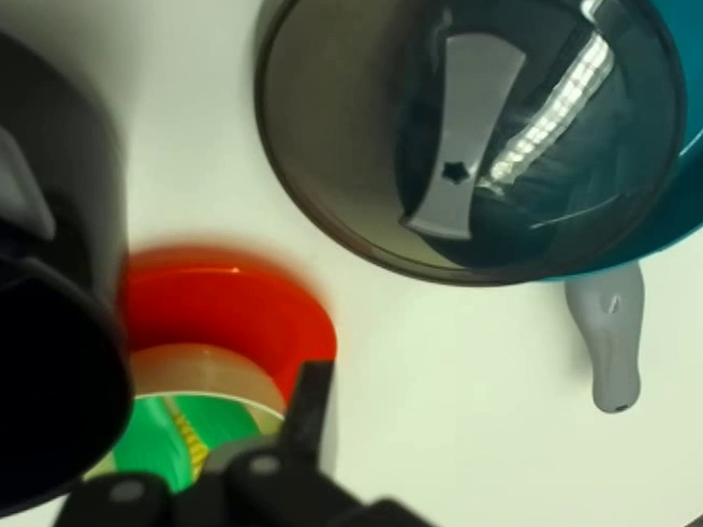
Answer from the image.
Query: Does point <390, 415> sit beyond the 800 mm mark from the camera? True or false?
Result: false
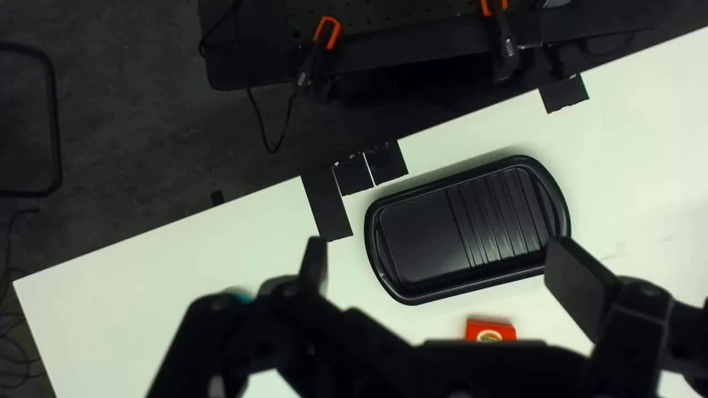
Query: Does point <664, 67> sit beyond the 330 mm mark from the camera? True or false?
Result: true
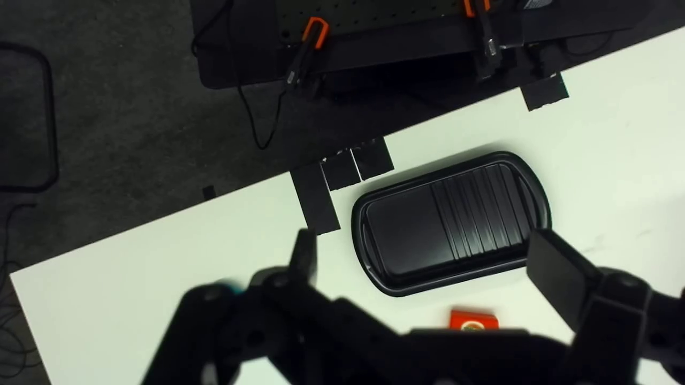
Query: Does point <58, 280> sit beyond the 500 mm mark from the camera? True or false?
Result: true
